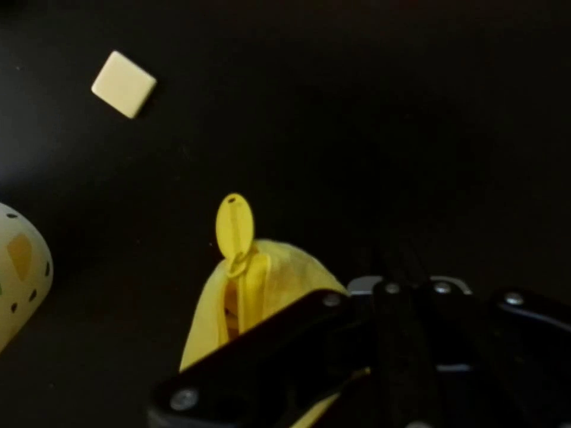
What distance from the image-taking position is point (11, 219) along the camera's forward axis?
0.196 meters

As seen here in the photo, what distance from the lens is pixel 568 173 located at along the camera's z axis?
0.599 feet

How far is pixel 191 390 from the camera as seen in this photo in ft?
0.289

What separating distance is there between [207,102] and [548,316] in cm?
14.4

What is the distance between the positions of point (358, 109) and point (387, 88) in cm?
1.4

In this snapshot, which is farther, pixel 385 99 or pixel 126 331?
pixel 126 331

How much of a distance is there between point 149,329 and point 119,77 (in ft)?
0.385

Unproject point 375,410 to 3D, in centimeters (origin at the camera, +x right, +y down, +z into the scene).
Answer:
(1.7, 3.8, 8.2)

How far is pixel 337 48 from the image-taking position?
17.3cm

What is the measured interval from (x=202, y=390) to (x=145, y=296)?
5.27 inches

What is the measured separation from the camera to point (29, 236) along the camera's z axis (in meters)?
0.198

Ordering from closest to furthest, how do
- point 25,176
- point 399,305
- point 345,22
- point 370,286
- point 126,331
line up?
point 399,305
point 370,286
point 345,22
point 25,176
point 126,331

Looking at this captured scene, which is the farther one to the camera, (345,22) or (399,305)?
(345,22)

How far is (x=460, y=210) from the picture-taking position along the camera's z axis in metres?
0.191

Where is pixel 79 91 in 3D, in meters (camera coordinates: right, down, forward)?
(-0.083, -0.050, 0.184)

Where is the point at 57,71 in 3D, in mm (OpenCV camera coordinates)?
(-91, -57, 182)

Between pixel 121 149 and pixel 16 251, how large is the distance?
0.058 meters

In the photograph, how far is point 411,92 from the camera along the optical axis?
0.176 meters

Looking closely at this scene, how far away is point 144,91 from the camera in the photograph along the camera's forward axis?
18.0 centimetres

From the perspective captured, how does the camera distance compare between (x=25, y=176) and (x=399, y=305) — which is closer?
(x=399, y=305)

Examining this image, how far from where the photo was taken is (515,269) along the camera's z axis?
198mm

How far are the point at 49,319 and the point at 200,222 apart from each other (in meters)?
0.091

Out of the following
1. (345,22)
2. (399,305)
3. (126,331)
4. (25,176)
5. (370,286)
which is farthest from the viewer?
(126,331)
